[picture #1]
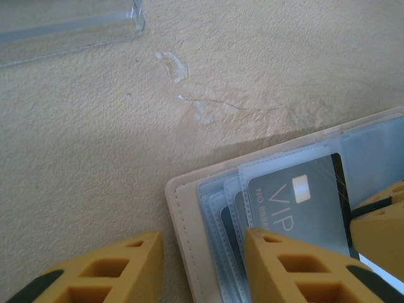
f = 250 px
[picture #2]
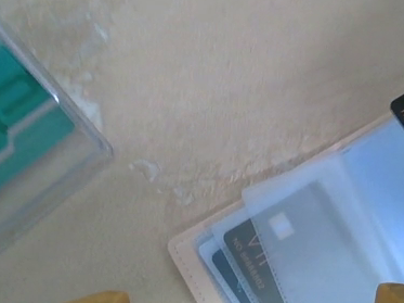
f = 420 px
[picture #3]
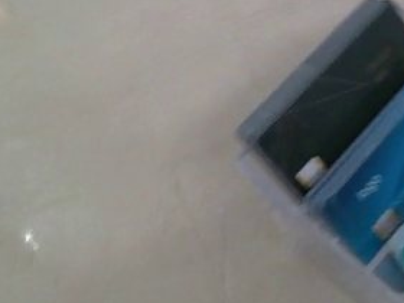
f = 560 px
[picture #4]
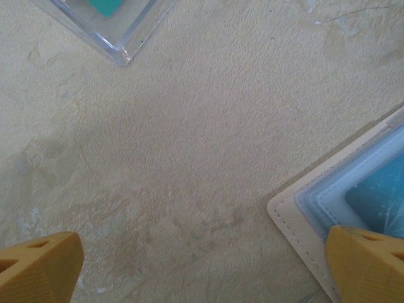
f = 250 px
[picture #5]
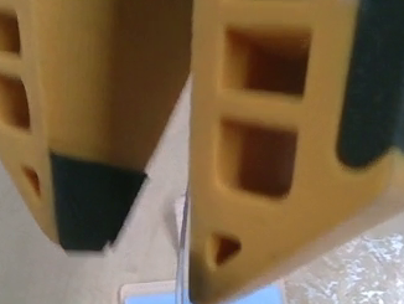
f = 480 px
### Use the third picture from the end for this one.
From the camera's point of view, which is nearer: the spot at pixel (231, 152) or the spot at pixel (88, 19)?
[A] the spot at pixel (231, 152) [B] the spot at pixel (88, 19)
A

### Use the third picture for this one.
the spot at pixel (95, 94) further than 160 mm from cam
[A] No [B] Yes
B

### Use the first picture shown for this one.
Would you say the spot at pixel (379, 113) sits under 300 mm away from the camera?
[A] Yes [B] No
A

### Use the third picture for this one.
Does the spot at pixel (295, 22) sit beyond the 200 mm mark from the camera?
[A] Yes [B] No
A

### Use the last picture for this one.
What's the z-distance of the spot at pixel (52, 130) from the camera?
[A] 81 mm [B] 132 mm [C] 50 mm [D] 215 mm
A

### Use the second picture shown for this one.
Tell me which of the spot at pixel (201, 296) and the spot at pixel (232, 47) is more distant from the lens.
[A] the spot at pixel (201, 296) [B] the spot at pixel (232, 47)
B

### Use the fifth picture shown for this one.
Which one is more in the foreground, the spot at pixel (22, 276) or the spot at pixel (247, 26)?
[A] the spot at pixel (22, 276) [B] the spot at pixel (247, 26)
B

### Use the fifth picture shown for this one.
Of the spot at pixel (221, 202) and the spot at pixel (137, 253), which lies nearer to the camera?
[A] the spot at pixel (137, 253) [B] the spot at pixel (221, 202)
B

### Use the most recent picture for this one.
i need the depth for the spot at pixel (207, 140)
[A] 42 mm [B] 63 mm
B

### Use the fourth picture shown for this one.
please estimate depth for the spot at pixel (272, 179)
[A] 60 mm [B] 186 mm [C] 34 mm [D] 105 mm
D

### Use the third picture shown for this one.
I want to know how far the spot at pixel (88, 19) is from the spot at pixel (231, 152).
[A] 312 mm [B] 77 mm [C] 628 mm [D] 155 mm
D

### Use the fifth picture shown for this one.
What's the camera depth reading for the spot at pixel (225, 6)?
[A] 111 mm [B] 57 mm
B

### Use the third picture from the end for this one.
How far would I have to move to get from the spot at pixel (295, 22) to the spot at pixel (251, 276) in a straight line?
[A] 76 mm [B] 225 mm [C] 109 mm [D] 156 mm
D

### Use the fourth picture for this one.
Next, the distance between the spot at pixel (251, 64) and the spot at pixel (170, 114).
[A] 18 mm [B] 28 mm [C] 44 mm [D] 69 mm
C

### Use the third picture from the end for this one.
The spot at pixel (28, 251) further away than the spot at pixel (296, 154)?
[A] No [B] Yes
B

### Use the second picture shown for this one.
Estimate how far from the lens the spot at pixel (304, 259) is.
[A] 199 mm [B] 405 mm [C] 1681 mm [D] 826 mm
A

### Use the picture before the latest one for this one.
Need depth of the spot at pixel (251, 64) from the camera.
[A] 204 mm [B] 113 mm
B

